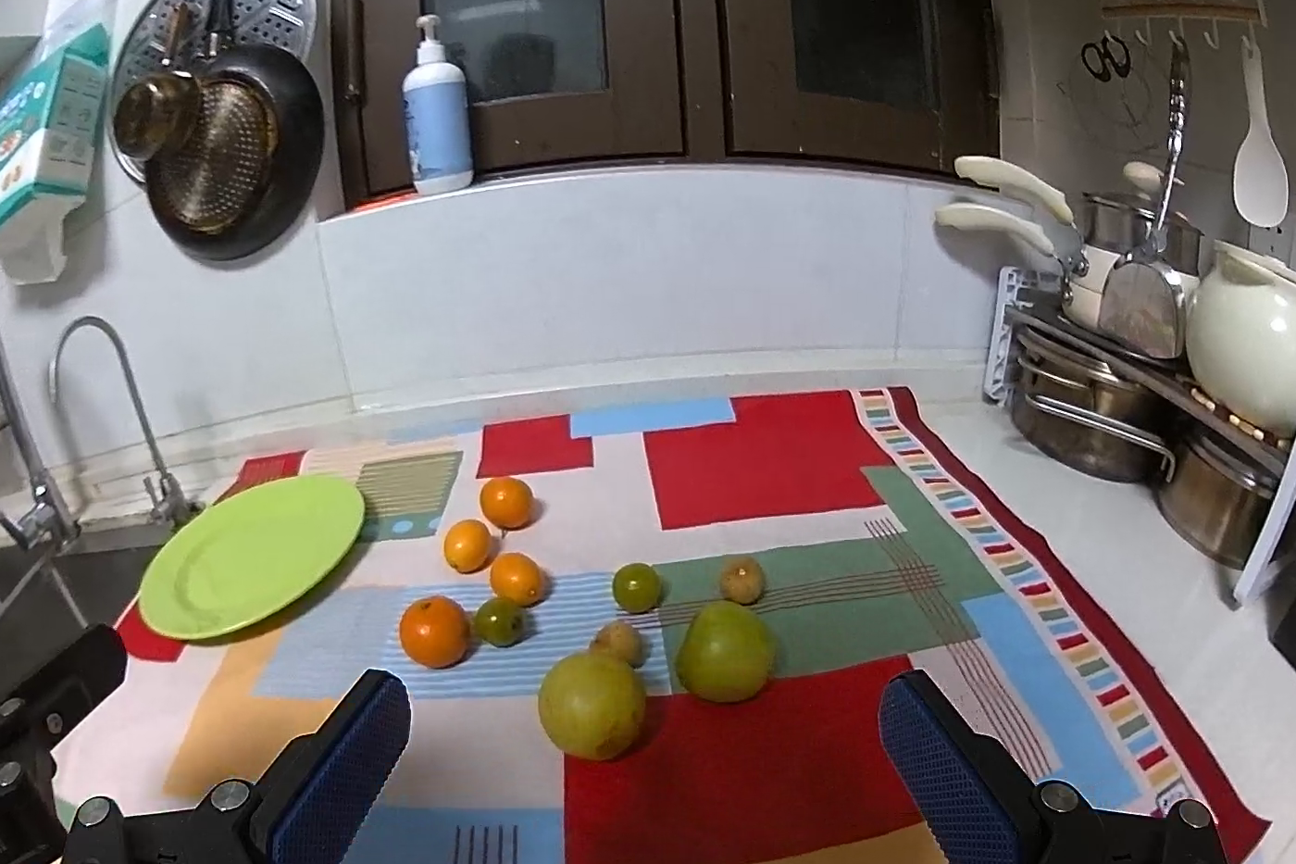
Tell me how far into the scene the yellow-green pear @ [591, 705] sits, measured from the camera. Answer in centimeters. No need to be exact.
The depth is 23 cm.
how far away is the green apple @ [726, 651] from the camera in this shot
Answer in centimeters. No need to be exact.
25 cm, roughly.
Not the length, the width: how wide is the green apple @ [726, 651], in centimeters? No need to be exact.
Roughly 5 cm.
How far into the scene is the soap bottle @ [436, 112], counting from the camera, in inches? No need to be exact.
Around 16 in.
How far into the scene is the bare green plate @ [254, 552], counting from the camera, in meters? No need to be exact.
I'd estimate 0.39 m.
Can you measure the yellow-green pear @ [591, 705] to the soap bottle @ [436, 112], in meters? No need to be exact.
Looks like 0.50 m.
